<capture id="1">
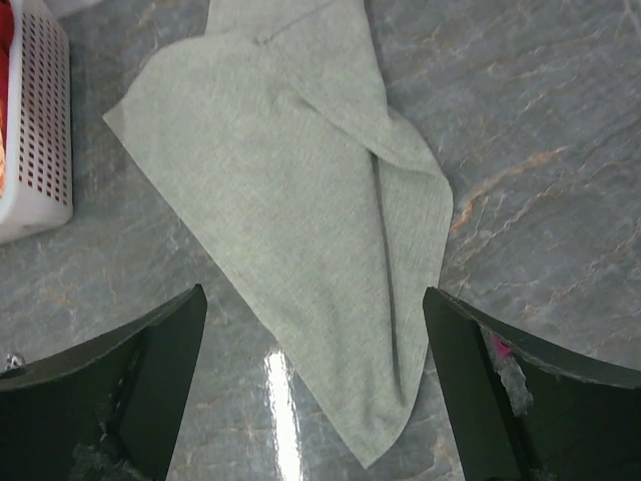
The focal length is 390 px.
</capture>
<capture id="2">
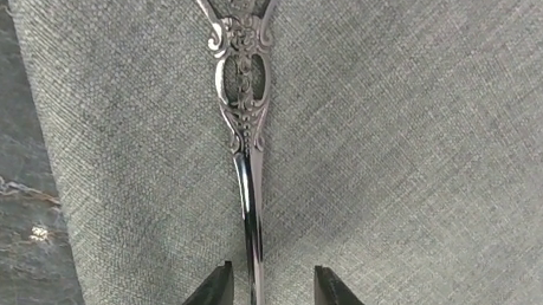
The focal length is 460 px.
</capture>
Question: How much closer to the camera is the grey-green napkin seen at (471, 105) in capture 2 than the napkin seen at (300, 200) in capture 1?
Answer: 23.9cm

